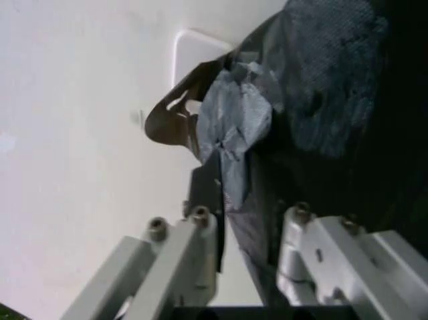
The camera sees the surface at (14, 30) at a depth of 18.9 centimetres.
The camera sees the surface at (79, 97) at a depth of 20.3 centimetres.
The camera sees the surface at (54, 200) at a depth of 30.3 centimetres.
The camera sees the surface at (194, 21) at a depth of 13.5 centimetres.
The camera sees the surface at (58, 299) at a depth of 37.0 centimetres.
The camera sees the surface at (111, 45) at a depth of 16.4 centimetres.
